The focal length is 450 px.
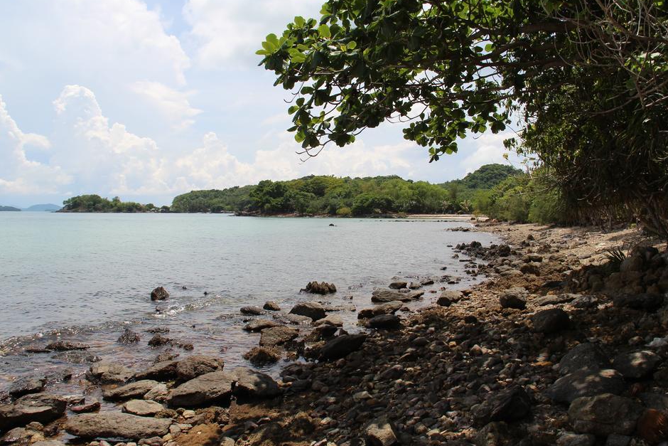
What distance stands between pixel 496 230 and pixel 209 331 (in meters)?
53.8

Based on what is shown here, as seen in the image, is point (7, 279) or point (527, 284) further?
point (7, 279)

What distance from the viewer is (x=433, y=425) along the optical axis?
221 inches

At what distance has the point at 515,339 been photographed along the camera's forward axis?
7.87m

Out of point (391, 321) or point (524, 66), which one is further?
point (391, 321)

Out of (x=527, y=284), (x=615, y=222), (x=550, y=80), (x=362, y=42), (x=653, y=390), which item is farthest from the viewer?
(x=615, y=222)

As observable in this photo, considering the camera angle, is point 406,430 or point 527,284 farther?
point 527,284

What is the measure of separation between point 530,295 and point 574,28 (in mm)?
6858

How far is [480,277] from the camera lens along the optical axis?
864 inches

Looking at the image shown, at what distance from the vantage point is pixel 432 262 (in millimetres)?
30042

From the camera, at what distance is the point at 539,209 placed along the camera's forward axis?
4853 centimetres

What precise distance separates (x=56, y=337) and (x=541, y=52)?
46.6 feet

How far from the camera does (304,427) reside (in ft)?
20.8

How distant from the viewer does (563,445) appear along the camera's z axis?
436 cm

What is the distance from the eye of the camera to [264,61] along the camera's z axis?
7266 mm

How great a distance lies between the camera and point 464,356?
25.6 feet

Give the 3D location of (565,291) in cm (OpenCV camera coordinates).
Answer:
(572, 169, 1131)

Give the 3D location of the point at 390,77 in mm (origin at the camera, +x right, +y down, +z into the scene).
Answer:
(1102, -2844, 8896)

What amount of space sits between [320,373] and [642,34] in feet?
26.0

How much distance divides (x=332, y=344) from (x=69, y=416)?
16.2 feet

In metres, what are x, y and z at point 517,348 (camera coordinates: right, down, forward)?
(2.97, 2.04, 7.39)

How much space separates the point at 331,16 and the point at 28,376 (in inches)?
376

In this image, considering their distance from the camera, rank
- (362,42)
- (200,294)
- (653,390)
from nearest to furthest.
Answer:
(653,390) → (362,42) → (200,294)
